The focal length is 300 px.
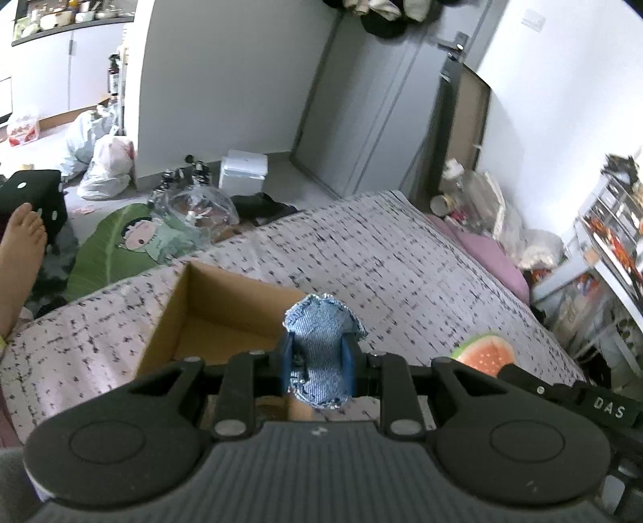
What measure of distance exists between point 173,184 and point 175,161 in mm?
188

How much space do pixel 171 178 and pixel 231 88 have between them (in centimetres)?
47.7

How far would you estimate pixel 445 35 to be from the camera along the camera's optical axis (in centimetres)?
83.2

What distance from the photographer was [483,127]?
89.7 centimetres

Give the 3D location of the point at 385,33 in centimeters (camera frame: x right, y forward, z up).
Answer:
(28.0, 94.2, 98.1)

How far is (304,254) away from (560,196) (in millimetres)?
939

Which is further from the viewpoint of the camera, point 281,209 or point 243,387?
point 281,209

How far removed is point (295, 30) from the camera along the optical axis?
3.455 ft

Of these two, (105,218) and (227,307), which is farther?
(105,218)

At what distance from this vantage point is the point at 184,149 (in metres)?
1.178

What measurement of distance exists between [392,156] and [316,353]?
1270mm

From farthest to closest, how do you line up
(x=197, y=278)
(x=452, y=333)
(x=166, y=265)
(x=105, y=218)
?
(x=105, y=218), (x=452, y=333), (x=166, y=265), (x=197, y=278)

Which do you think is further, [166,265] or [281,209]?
[281,209]

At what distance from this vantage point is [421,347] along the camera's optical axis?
42.7 cm

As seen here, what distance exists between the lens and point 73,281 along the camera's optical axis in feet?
2.426

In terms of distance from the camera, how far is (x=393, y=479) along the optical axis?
44mm

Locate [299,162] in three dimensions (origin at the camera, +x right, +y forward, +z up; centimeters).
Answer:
(-11.1, 164.4, 61.0)

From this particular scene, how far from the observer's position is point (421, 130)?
1092 millimetres

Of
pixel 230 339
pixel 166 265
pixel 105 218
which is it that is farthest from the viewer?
pixel 105 218

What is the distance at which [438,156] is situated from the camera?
743 mm

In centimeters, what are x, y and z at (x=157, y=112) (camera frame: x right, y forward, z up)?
(-64.6, 95.6, 62.7)

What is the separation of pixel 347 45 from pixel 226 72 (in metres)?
0.600

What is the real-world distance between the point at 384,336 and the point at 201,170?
1.080 metres
